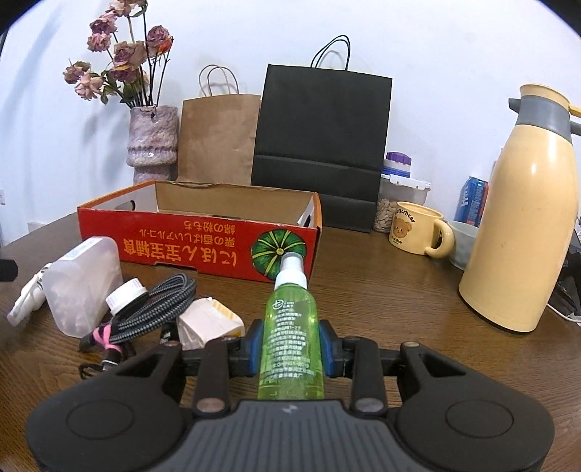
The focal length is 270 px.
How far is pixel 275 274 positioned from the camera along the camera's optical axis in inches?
11.77

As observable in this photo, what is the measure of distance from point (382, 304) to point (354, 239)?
0.217 metres

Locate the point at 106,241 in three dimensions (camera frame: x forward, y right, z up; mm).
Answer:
(214, -176, 19)

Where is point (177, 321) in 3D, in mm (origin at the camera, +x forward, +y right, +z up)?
(178, -82, -42)

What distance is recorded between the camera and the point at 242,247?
0.287m

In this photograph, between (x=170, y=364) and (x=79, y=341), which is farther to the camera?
(x=79, y=341)

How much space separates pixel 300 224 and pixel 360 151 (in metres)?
0.184

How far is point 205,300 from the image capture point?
19.1 centimetres

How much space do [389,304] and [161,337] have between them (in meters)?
0.239

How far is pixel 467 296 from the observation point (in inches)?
11.80

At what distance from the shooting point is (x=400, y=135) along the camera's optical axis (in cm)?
55.2

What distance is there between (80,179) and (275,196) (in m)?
0.769

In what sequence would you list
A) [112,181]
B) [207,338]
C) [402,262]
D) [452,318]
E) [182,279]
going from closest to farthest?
[207,338] < [182,279] < [452,318] < [402,262] < [112,181]

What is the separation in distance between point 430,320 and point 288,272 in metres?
0.199

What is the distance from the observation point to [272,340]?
0.366 ft

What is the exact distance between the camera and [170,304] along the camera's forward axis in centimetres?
16.7

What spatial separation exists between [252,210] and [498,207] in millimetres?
408

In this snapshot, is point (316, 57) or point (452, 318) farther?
point (316, 57)

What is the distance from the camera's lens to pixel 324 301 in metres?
0.286

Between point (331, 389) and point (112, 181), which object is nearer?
point (331, 389)

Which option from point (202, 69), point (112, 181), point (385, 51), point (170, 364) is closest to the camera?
point (170, 364)

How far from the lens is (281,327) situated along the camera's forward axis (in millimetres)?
116

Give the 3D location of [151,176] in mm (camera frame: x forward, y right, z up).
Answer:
(564, -336, 206)
